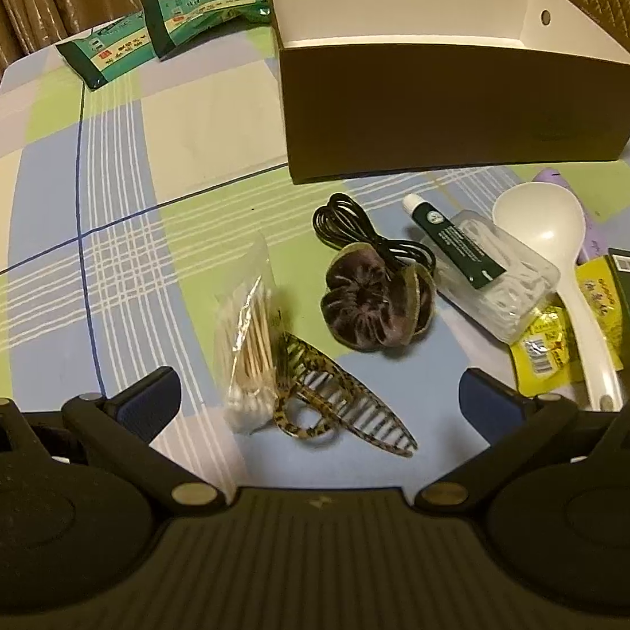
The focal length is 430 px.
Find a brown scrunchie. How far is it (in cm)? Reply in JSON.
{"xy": [374, 308], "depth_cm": 24.8}
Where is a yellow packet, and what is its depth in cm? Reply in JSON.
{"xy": [546, 362], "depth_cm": 23.8}
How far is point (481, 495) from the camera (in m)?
0.059
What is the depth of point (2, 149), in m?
0.374
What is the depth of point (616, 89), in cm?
27.8
